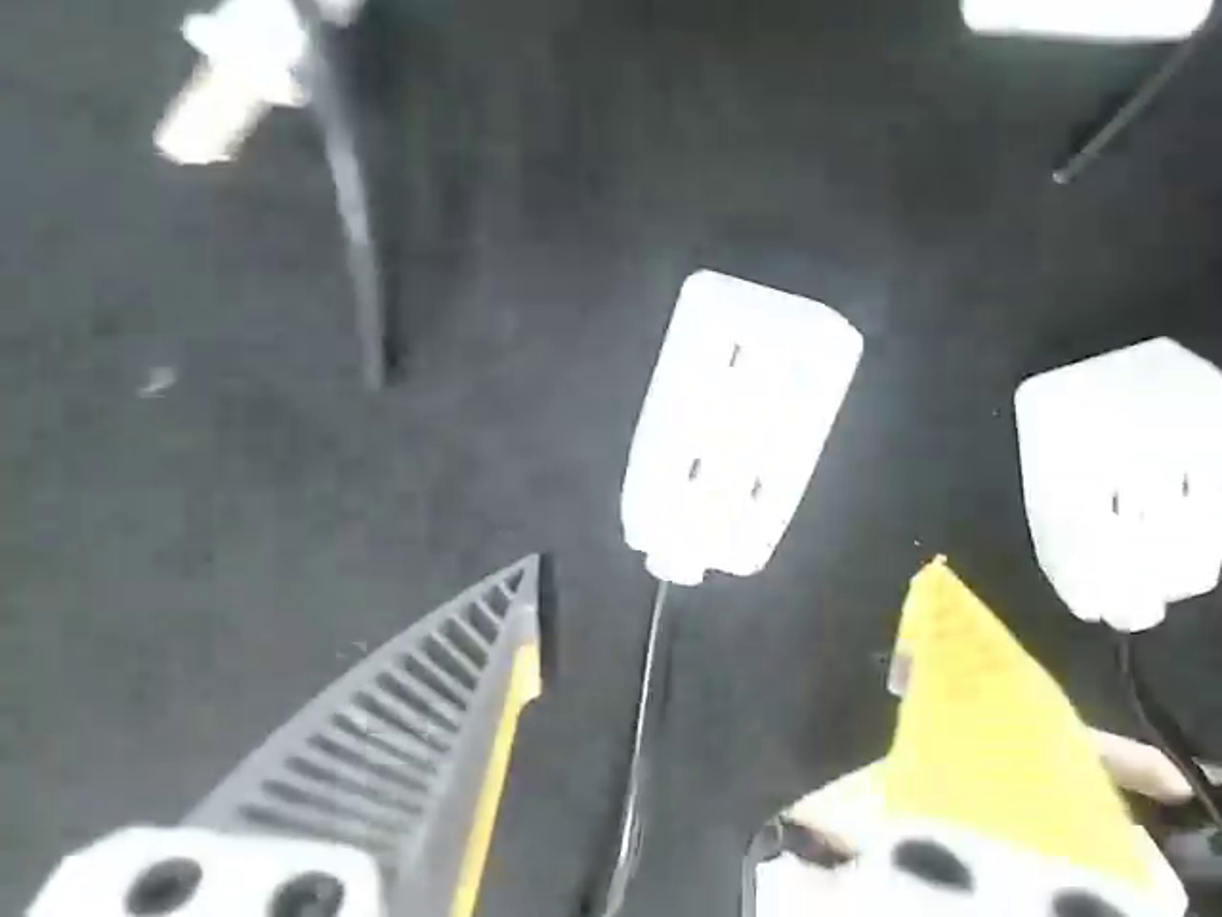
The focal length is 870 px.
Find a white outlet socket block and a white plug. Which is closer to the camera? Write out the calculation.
White outlet socket block: pixel (1121, 425), depth ~ 14.9 cm
White plug: pixel (252, 42), depth ~ 12.4 cm
Compare the depths: 12.4 < 14.9
Answer: white plug
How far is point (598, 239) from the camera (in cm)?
15.4
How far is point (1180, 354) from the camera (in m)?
0.153
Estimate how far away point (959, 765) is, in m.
0.086
